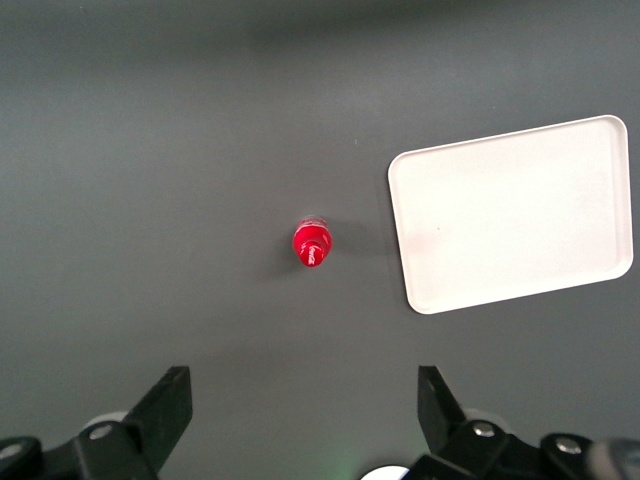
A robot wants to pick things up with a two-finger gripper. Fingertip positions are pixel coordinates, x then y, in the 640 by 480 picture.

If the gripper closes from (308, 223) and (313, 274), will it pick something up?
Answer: Yes

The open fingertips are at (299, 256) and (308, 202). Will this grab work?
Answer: No

